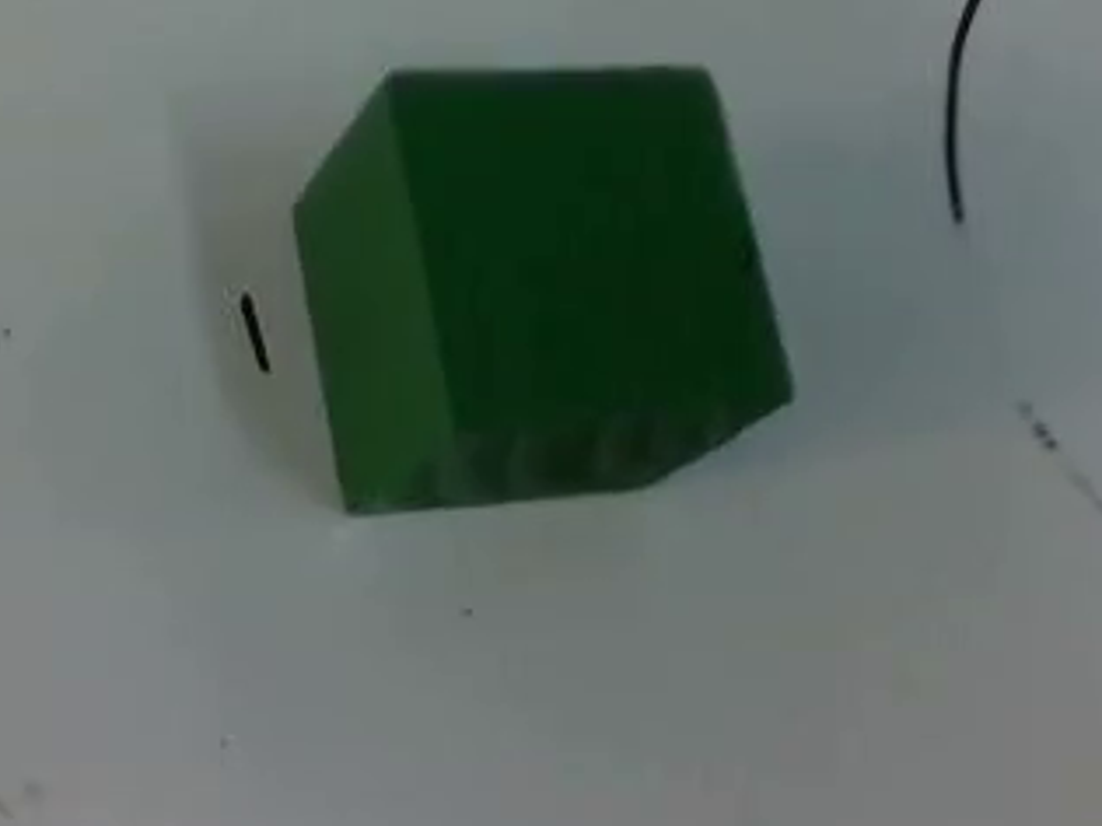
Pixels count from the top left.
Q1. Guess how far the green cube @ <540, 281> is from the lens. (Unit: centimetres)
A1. 27.5

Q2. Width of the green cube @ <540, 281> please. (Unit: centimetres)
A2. 6.6

